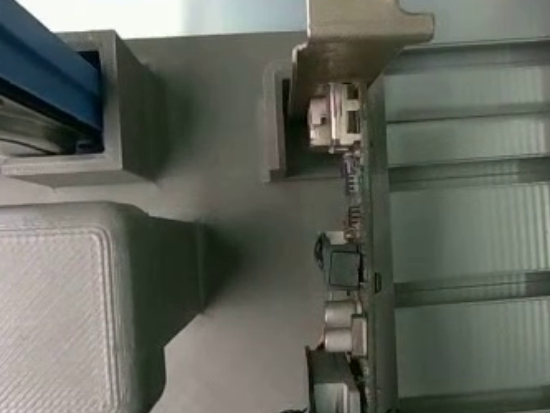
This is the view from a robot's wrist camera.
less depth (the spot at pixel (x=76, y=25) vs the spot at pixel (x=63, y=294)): spot at pixel (x=63, y=294)
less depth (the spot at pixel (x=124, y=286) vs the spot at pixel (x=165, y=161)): spot at pixel (x=124, y=286)
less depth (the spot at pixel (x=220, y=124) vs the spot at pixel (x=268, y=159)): spot at pixel (x=268, y=159)
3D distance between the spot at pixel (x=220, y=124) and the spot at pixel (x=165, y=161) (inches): 0.9
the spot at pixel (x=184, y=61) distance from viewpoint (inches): 8.7
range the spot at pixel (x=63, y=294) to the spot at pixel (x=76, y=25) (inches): 6.8
